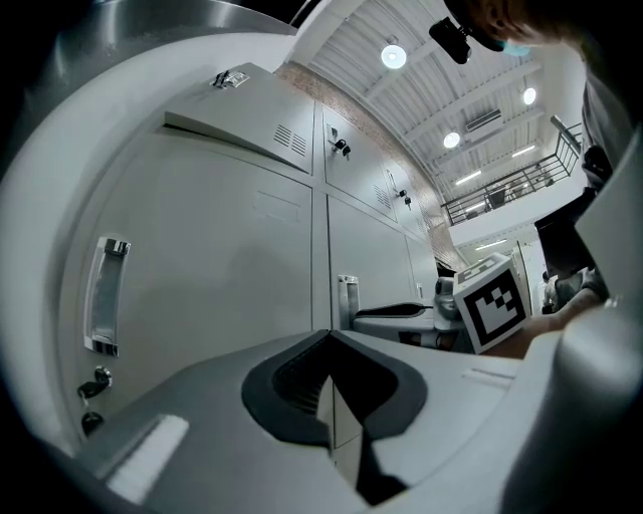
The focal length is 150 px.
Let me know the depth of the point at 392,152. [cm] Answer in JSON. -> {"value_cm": 240.9}
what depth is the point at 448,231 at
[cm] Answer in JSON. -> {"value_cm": 363.4}
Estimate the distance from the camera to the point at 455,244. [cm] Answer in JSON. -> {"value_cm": 355.0}
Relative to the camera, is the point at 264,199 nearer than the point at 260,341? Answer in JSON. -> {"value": false}
